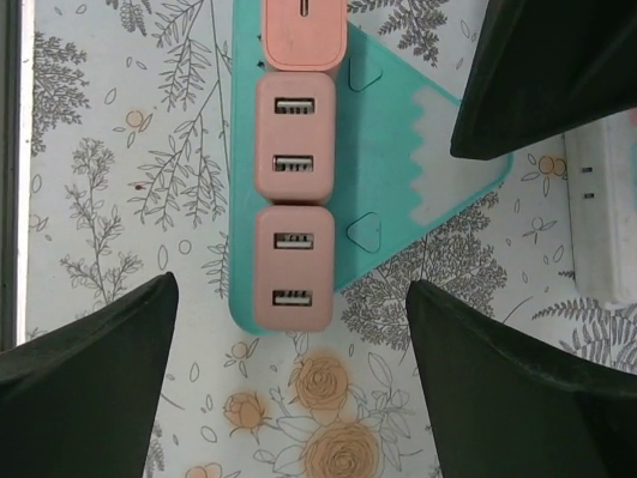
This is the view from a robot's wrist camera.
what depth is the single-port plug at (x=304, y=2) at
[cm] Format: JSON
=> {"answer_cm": 14.8}
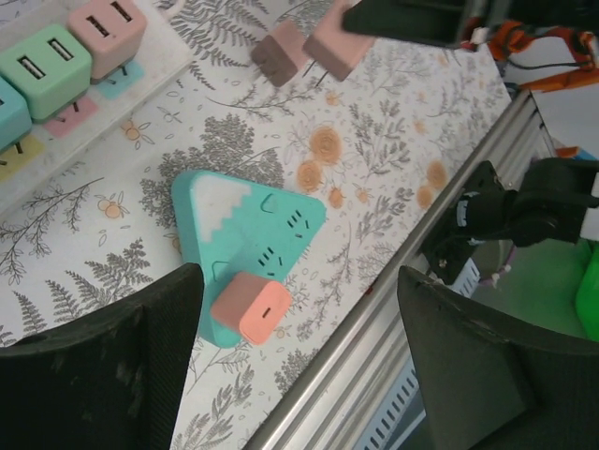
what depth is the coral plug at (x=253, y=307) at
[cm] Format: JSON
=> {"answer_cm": 23.9}
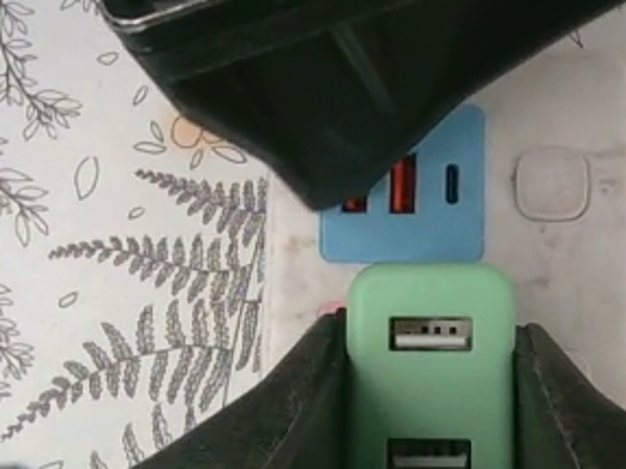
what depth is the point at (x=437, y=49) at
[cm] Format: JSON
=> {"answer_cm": 13.1}
